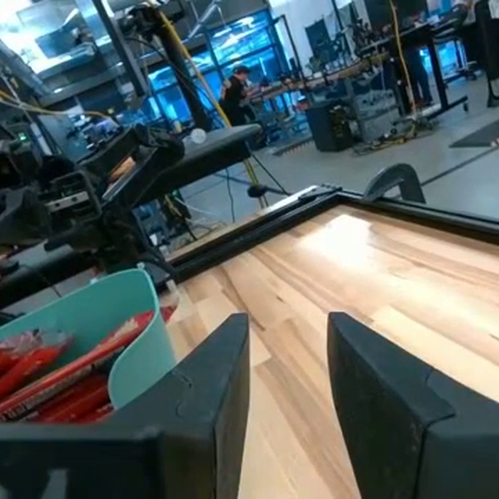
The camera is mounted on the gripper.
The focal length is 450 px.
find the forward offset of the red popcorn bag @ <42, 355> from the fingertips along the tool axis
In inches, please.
7.8 in more.
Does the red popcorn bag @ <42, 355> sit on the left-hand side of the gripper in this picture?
Yes.
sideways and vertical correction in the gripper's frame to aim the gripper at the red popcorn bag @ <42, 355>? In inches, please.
Go 6.8 in left and 5.6 in down.
